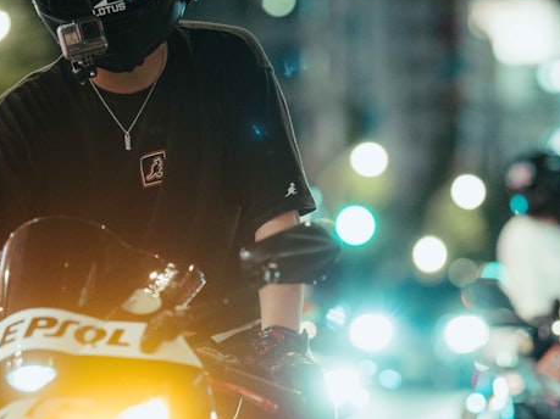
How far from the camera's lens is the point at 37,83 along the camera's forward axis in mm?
3944

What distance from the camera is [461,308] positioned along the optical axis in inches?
1292

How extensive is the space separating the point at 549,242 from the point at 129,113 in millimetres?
4530

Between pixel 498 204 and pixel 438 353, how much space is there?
3874 centimetres

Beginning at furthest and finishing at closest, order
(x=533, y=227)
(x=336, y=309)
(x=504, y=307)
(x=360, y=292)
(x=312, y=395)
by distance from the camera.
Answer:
(x=360, y=292) → (x=533, y=227) → (x=504, y=307) → (x=336, y=309) → (x=312, y=395)

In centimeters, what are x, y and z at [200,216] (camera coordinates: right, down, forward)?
(-18, 2, 385)

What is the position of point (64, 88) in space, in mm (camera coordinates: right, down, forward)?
(-492, -276, 3934)

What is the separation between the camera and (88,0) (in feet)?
12.2

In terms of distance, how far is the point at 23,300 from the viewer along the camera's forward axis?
121 inches

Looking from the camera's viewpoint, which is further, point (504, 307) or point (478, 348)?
point (478, 348)

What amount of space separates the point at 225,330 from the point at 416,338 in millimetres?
31134

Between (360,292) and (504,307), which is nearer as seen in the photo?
(504,307)

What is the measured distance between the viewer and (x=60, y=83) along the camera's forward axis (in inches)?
155

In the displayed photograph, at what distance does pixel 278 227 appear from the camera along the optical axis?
3882mm

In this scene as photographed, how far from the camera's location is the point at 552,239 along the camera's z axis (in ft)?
26.6

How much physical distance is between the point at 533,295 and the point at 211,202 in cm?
453

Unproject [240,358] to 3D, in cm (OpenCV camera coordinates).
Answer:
(-8, 30, 343)

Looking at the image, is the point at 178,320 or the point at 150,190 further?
the point at 150,190

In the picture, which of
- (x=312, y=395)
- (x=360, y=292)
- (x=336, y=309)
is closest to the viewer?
(x=312, y=395)

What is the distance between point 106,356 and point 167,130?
1.00 m

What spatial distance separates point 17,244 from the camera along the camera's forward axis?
314 cm

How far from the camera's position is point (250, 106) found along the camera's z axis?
3.96 m

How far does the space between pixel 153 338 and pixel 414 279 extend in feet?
113
